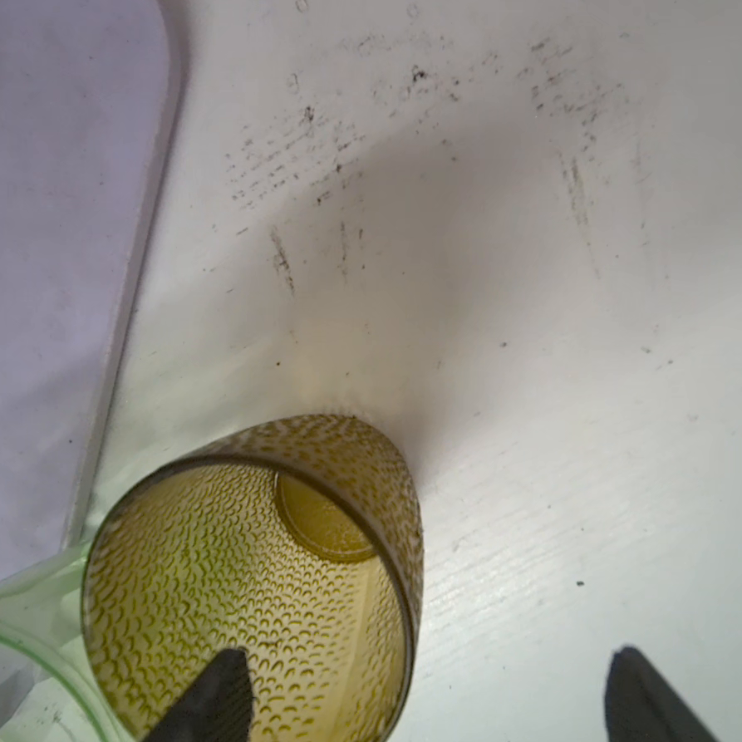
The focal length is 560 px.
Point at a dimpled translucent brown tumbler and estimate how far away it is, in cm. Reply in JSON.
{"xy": [257, 549], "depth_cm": 17.7}
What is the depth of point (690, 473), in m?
0.179
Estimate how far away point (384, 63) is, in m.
0.172
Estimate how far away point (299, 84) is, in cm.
17.5
